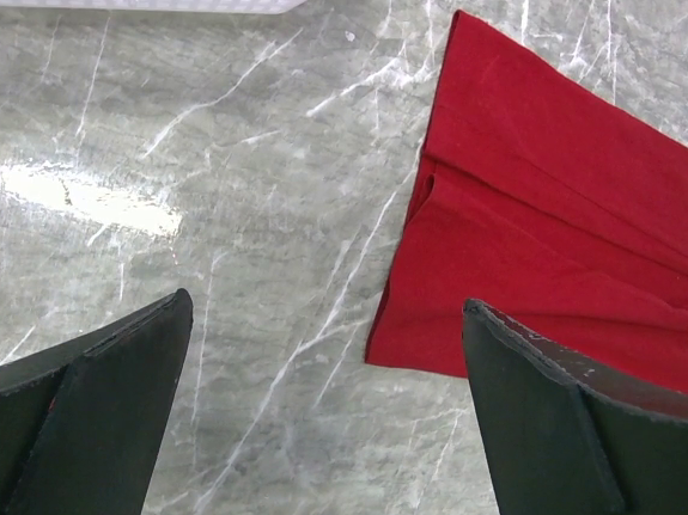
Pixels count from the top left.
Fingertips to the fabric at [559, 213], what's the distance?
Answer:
29.0 cm
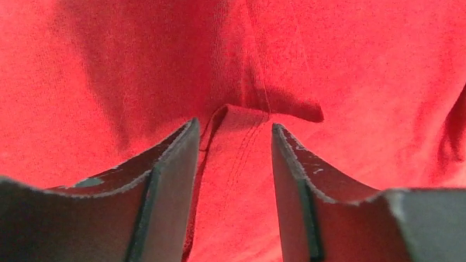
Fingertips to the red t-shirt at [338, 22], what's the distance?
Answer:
9.2 cm
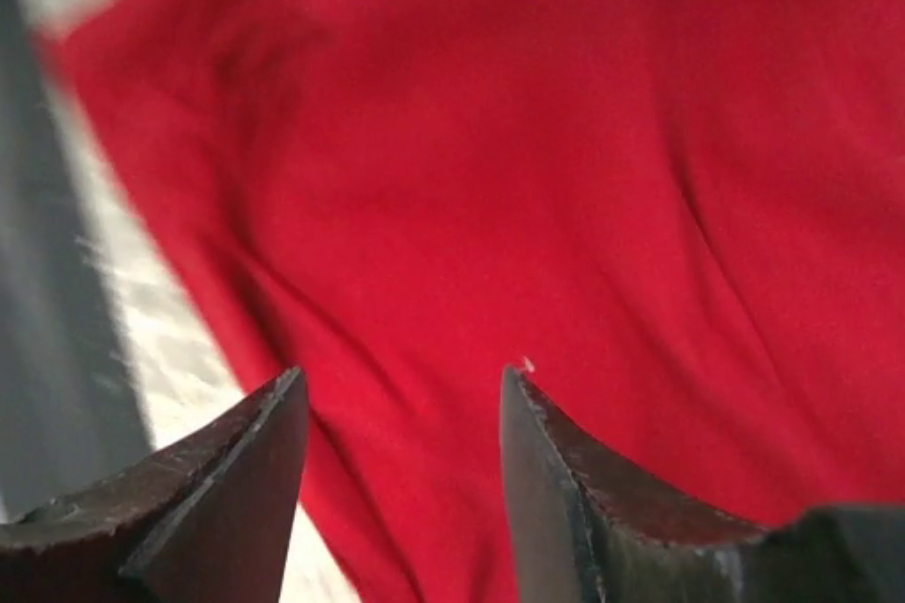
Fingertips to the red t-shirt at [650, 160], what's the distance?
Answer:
16.5 cm
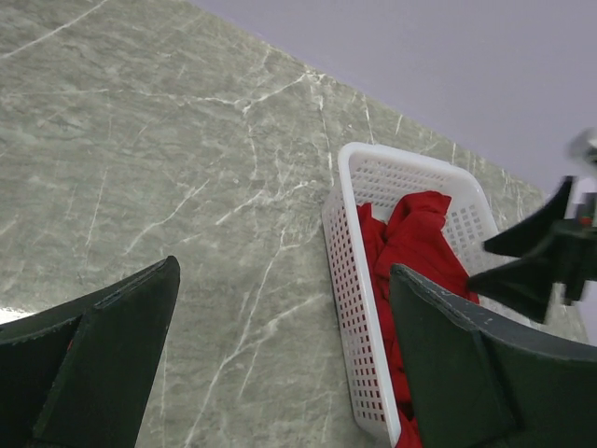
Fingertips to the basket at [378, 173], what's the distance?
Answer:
35.3 cm
